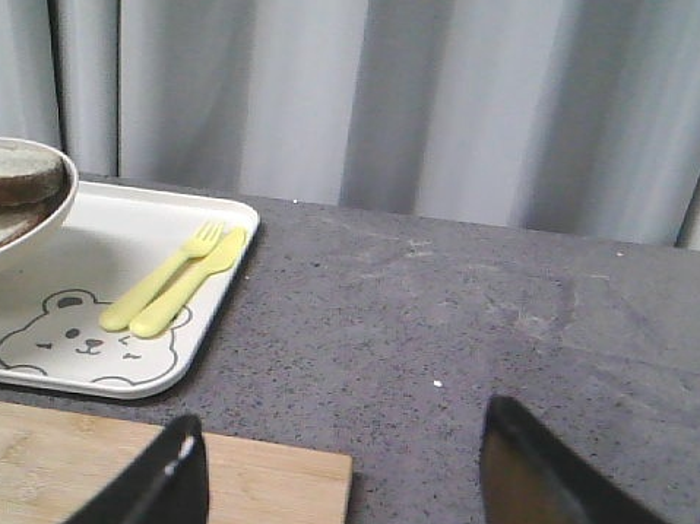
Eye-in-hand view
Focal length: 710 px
**What's the distance from my viewpoint to the spot at pixel (458,158) in inches?**
27.6 in

**What's the distance from my viewpoint to the spot at pixel (67,72) in inches?**
27.3 in

**What's the distance from my viewpoint to the spot at pixel (664,393) in inches?**
19.0 in

**What's the distance from my viewpoint to the spot at pixel (31,231) in inches?**
17.4 in

**What's the distance from my viewpoint to the spot at pixel (428,129) in inches?**
27.3 in

**What's the distance from my viewpoint to the spot at pixel (8,254) in inches?**
16.7 in

**The spot at pixel (257,304) is less than 40 in from camera, true? Answer yes or no.**
yes

**Calculate the distance from the spot at pixel (664,393) to the spot at pixel (67,72). Measure in inches.**
23.3 in

